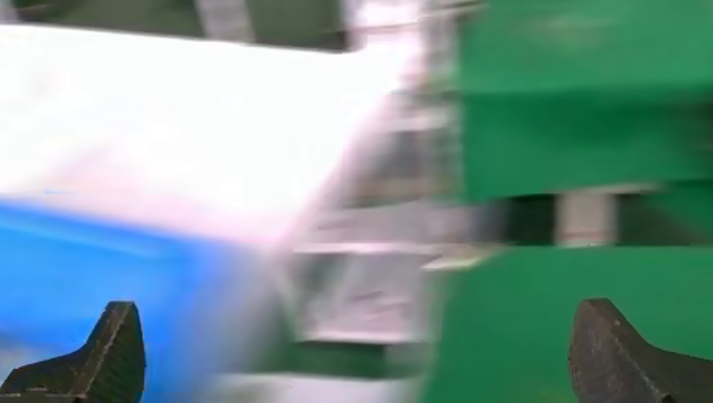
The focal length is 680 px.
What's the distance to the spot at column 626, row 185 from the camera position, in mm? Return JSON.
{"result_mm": 1447}
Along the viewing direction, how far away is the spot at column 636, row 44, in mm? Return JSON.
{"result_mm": 1436}
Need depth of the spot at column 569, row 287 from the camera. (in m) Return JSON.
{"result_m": 0.762}
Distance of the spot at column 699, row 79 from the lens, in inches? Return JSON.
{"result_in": 51.6}
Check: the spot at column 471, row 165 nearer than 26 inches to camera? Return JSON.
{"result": false}
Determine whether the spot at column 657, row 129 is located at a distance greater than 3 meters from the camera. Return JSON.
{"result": false}
